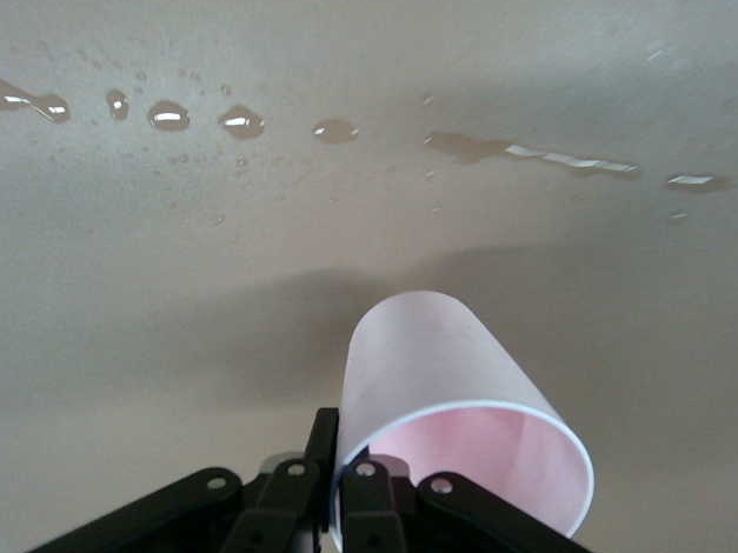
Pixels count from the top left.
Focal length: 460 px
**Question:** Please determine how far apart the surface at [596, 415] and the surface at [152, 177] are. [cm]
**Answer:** 30.2

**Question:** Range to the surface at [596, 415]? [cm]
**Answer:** 29.3

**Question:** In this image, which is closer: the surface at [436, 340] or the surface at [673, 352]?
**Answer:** surface at [436, 340]

